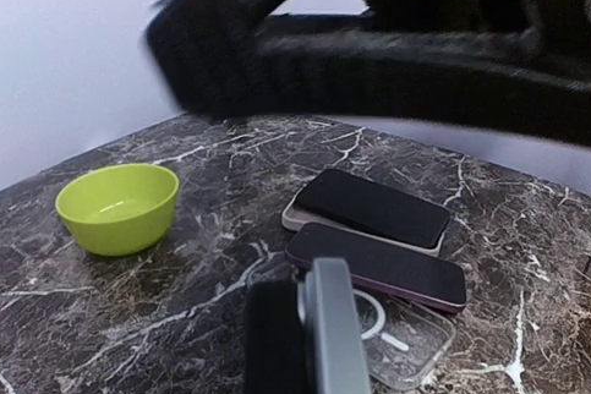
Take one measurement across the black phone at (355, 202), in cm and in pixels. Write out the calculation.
Physical size ≈ 14.8 cm
Opposite edges: (306, 185), (442, 233)
Size in pixels = √((442 − 306)² + (233 − 185)²) = 144 px
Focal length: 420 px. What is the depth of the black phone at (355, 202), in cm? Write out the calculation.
Depth = focal length × physical size ÷ size in pixels = 420 × 14.8 ÷ 144 = 43.2 cm
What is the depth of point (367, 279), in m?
0.311
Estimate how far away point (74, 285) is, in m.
0.310
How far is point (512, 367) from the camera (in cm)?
26.2
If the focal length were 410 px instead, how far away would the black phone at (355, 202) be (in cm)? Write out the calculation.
Depth = focal length × physical size ÷ size in pixels = 410 × 14.8 ÷ 144 = 42.1 cm
